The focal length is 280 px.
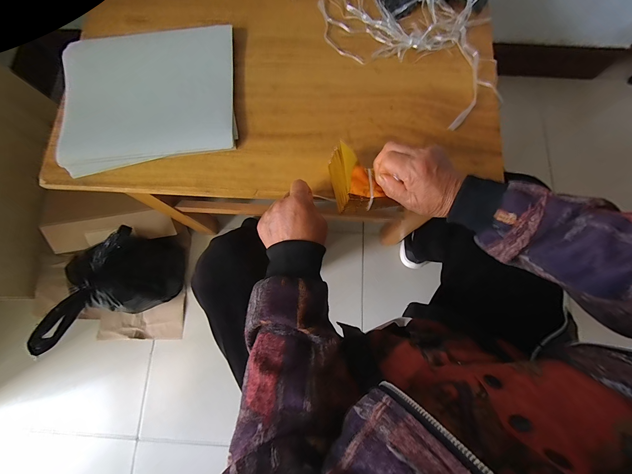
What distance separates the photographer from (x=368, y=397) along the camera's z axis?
0.23m

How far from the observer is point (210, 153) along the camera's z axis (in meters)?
0.41

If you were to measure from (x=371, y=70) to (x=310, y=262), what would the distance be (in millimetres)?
324

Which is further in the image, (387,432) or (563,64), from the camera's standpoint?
(563,64)

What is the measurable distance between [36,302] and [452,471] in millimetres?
1109

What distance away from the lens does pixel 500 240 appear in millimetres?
297

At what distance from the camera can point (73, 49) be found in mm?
443

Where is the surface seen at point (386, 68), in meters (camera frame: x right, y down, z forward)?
(0.110, -0.260, 0.430)

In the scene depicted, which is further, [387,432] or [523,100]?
[523,100]

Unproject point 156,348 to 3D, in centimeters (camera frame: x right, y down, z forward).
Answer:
(-44.8, 31.2, 77.8)

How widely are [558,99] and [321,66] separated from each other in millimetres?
962

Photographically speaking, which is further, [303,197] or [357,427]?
[303,197]

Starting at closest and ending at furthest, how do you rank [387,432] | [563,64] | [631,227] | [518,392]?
1. [387,432]
2. [518,392]
3. [631,227]
4. [563,64]

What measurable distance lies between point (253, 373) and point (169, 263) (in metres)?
0.64

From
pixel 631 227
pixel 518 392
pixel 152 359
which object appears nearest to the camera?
pixel 518 392

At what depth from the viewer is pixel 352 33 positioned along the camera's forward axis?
1.465 feet

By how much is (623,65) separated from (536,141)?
0.35 m

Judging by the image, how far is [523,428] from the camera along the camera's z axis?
0.609ft

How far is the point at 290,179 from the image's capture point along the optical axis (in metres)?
0.40

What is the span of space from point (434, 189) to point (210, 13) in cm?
46.2

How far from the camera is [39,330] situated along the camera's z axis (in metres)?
0.61

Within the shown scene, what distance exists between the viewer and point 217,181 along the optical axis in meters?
0.40

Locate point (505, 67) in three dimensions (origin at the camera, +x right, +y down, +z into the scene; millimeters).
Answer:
(647, -579, 951)
